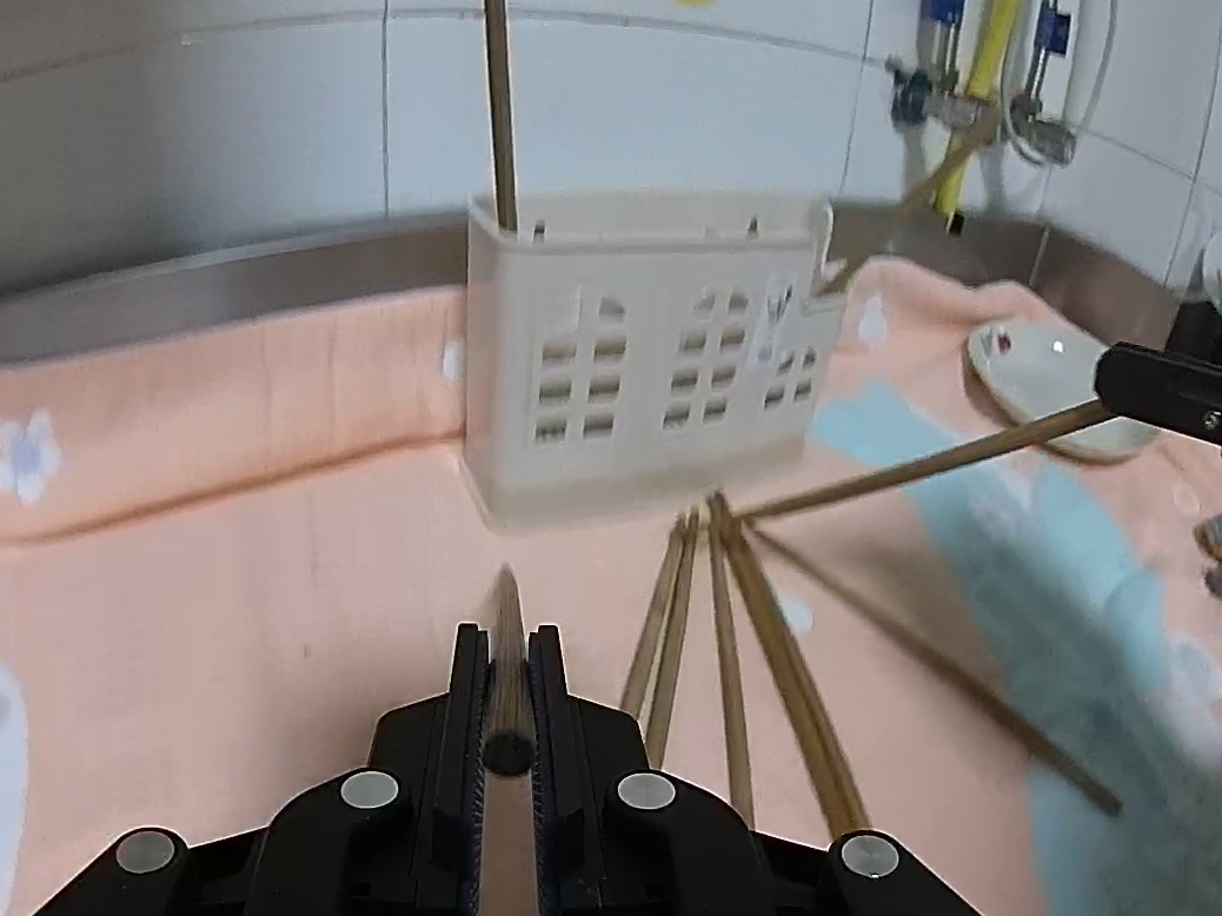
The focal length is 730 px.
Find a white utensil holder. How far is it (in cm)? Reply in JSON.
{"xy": [649, 338], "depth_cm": 29.9}
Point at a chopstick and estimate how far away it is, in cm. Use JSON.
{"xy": [1041, 747], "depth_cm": 23.5}
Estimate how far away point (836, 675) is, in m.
0.28
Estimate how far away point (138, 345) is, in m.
0.32
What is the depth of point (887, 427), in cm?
43.5
